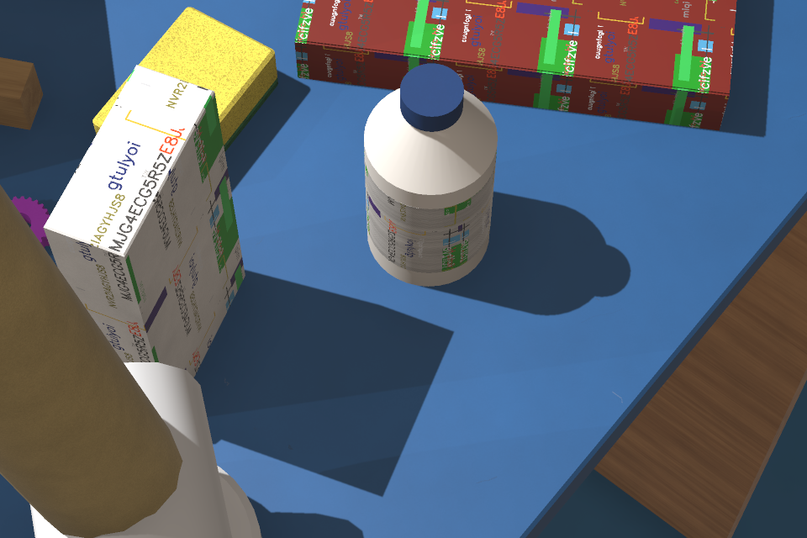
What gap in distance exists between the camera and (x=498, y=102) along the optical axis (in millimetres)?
991

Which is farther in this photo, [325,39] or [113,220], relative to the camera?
[325,39]

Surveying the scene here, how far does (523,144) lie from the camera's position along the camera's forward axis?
978 mm

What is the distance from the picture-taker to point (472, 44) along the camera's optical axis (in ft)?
3.17

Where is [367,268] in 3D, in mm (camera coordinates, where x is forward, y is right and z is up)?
(941, -19, 0)

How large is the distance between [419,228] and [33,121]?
245 mm

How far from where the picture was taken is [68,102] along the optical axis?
991 mm

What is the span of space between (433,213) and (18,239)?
1.113 ft

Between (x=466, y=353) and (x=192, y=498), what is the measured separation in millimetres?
221

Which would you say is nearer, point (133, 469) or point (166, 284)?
point (133, 469)

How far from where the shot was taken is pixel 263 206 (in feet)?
3.15

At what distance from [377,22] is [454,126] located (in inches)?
6.02

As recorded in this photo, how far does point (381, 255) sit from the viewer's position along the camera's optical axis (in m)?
0.93

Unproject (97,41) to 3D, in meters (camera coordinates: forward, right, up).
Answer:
(1.011, -0.174, 0.129)

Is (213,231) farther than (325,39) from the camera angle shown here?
No

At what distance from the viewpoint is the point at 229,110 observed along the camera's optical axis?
0.95 meters

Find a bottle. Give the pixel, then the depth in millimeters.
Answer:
(429,178), 850 millimeters

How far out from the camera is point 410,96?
83.1 cm
